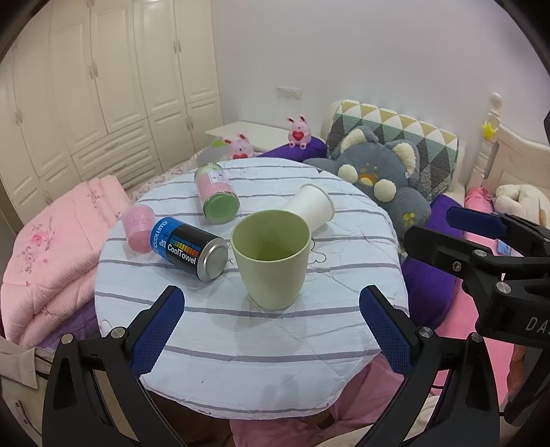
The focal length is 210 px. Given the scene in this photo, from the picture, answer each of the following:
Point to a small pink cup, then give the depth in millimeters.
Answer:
[138, 228], 298 millimeters

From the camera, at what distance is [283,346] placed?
0.674ft

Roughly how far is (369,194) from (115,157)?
1946 mm

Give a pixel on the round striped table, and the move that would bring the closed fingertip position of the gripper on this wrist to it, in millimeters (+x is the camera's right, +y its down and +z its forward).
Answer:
[261, 337], offset (-9, 90, 85)

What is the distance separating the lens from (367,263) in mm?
284

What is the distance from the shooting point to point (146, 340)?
67mm

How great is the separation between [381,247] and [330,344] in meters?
0.181

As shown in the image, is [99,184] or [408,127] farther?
[99,184]

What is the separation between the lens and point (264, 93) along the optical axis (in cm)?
146.1

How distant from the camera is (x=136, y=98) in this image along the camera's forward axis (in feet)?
4.300

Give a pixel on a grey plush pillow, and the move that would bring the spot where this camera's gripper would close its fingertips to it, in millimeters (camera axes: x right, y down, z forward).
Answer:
(382, 178), offset (452, -226, 628)

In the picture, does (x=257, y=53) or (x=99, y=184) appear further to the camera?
(x=257, y=53)

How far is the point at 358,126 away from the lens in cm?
86.4

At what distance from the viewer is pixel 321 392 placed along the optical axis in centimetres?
16.2

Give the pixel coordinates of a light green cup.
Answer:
(272,261)

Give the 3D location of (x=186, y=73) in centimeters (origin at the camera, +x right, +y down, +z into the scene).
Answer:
(-78.5, -142.9, 149.2)

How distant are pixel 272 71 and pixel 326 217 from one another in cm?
150.4

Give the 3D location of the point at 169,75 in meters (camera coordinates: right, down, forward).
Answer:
(-0.912, -1.364, 1.390)

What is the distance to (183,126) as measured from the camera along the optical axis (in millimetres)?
1781

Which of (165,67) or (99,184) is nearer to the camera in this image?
(99,184)

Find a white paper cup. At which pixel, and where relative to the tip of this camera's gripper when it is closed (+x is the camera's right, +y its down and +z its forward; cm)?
[311, 206], offset (5.8, -6.3, 16.3)

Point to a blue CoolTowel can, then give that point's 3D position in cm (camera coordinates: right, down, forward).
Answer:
(189, 249), at (-10.2, 2.9, 25.3)

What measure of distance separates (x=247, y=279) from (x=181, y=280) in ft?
0.426
